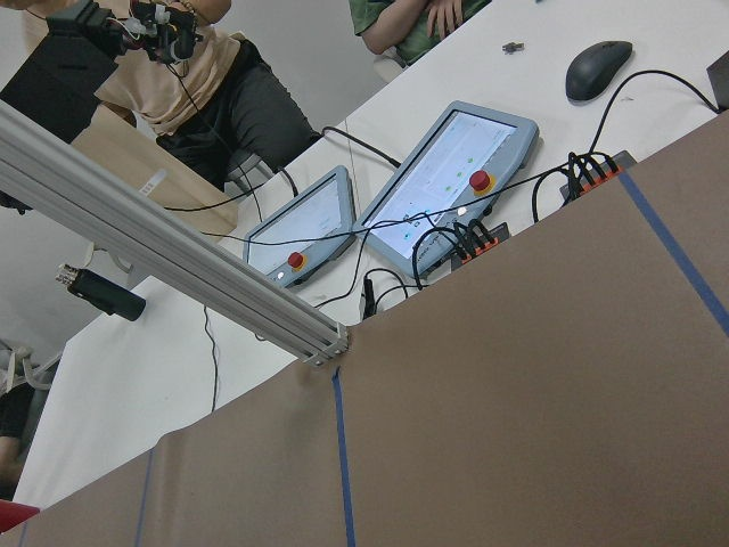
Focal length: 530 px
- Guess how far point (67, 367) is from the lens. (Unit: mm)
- Approximately 1575mm
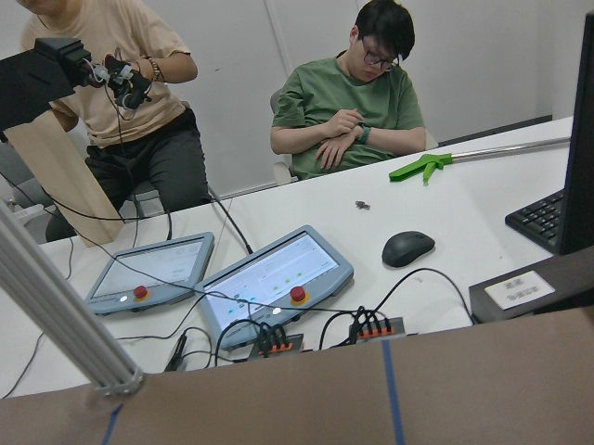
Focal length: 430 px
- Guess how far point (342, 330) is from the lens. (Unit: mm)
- Approximately 749mm
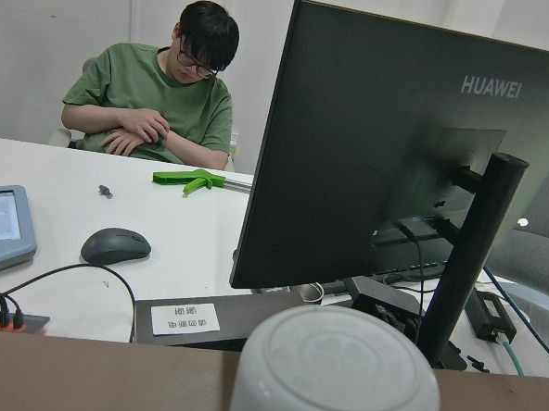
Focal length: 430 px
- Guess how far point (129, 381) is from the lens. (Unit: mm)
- Approximately 404mm
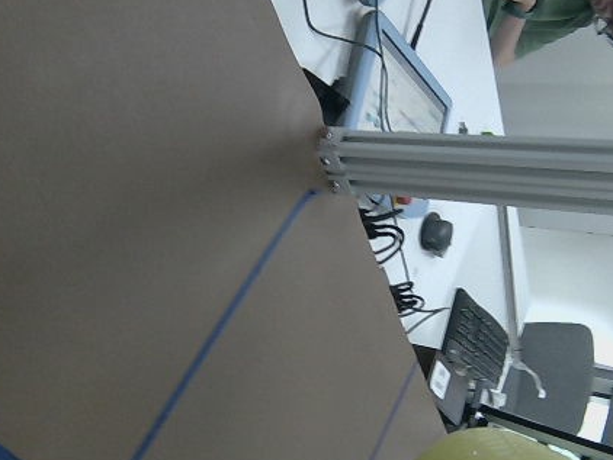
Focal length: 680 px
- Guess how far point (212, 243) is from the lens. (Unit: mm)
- Approximately 558mm
